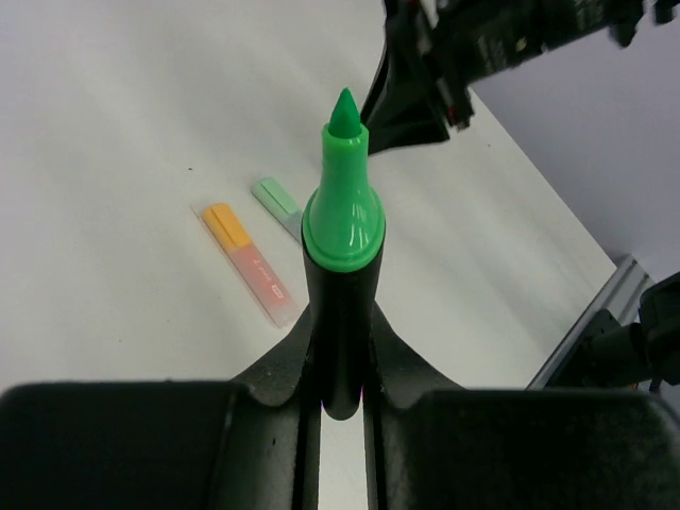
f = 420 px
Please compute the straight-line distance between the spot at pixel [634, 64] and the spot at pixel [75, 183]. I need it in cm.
Approx. 75 cm.
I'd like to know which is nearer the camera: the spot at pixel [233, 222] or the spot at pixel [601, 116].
The spot at pixel [233, 222].
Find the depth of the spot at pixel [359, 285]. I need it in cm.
Approx. 8 cm.
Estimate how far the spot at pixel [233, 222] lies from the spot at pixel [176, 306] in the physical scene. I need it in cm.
Approx. 8 cm.
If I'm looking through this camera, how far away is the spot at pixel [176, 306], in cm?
Approx. 30 cm.
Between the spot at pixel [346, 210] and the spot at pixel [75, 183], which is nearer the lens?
The spot at pixel [346, 210].
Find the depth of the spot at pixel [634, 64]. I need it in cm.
Approx. 62 cm.
